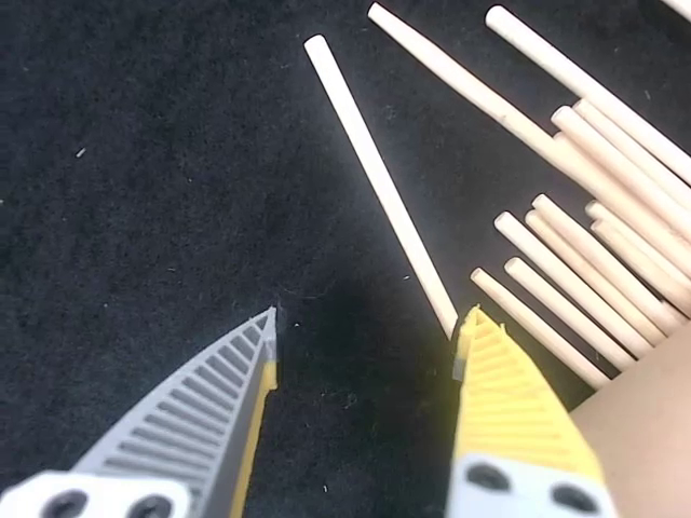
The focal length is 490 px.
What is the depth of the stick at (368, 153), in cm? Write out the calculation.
Real size: about 9.5 cm
Edge pixels: (312, 37), (453, 329)
Size in pixels = sqrt((453 - 312)^2 + (329 - 37)^2) = 324 px
Depth = focal length * real size / size in pixels = 490 * 9.5 / 324 = 14.4 cm
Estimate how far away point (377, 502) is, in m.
0.151
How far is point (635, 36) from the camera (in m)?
0.146
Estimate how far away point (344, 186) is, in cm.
14.4
